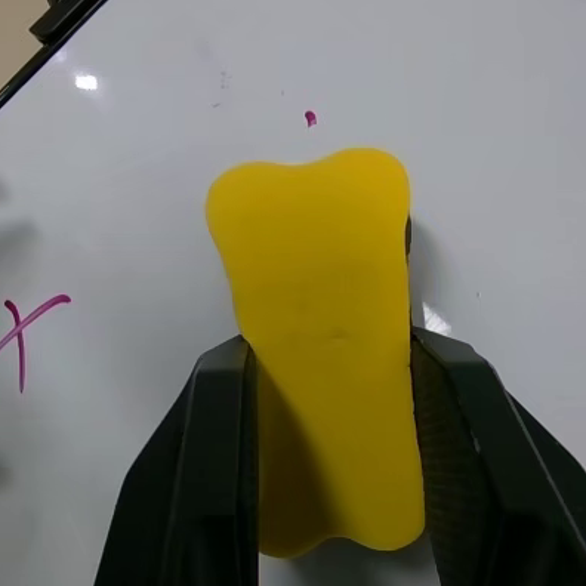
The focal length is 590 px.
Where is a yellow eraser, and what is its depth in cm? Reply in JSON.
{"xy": [317, 287], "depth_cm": 9.4}
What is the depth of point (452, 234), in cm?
12.1
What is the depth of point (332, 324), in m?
0.092
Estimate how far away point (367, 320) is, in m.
0.092
